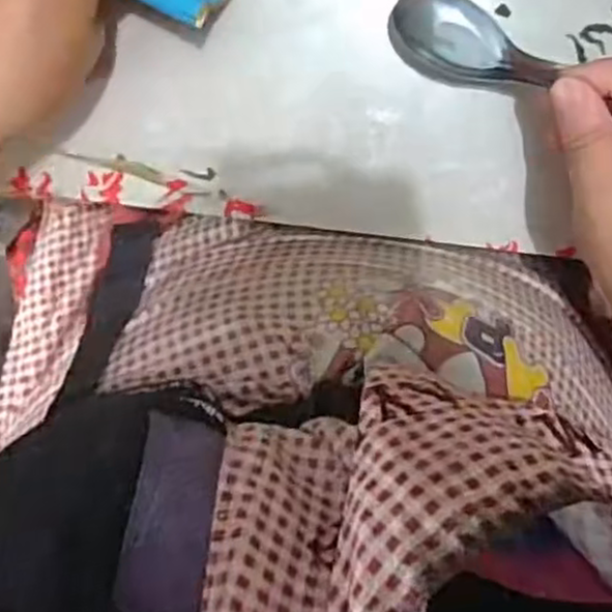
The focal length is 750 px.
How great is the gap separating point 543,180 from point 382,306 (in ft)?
0.350

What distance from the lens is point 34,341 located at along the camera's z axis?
458 mm

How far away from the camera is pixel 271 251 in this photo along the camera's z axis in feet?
1.188

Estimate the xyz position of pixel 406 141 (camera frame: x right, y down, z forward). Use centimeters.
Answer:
(4.8, -7.8, 34.6)

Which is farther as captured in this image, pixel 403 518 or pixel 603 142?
pixel 603 142

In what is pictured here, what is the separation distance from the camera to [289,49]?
341 mm

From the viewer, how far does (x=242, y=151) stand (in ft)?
1.163

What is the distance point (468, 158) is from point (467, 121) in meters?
0.018

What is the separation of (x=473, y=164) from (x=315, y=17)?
103 mm

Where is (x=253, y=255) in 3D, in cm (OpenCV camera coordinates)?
(-2.3, -2.5, 36.3)

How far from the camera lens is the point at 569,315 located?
382 mm

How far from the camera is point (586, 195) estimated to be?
294 mm

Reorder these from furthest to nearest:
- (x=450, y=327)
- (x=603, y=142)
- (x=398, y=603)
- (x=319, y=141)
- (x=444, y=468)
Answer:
(x=319, y=141) → (x=450, y=327) → (x=603, y=142) → (x=444, y=468) → (x=398, y=603)

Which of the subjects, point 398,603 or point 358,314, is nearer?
point 398,603

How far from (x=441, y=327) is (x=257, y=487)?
10.6 cm

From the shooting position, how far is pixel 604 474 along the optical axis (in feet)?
0.915

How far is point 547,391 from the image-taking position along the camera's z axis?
333 mm

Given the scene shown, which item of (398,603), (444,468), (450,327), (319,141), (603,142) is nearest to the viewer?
(398,603)

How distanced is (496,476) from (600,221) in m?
0.136

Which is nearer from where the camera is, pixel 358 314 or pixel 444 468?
pixel 444 468

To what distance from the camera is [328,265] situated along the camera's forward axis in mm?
345

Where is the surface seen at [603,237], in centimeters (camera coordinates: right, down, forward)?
(12.2, -2.7, 29.5)
